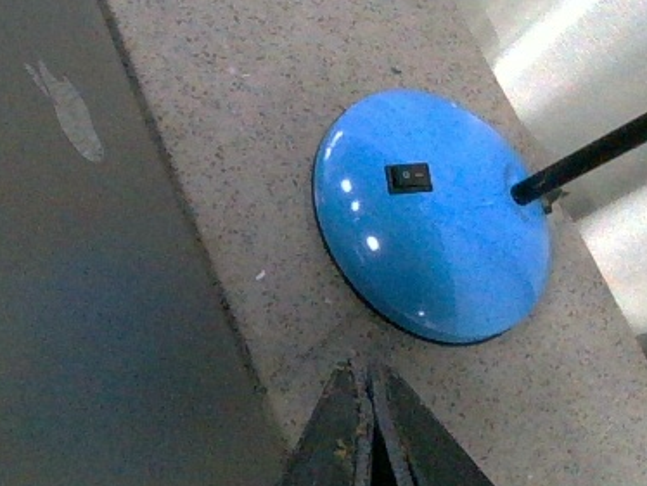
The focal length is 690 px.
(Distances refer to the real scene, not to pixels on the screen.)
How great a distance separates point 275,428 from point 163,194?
10.7 cm

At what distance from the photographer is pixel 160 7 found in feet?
1.117

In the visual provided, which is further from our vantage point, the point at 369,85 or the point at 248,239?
the point at 369,85

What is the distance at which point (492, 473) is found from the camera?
0.324 m

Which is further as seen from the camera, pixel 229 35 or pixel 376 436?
pixel 229 35

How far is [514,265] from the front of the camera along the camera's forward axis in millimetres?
354

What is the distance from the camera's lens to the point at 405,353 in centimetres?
32.7

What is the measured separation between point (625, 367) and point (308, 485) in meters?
0.363

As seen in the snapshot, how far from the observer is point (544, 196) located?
14.74 inches

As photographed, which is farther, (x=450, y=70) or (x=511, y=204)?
(x=450, y=70)

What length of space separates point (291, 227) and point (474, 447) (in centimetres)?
13.3

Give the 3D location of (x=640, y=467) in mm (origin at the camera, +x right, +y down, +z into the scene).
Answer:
(165, 117, 367)

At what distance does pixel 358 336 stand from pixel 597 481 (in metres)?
0.146

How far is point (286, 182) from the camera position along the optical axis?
1.098 ft

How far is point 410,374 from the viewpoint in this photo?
325 mm

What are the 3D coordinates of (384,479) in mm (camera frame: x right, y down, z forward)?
(8, 29, 86)

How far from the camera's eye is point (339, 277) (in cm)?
32.7
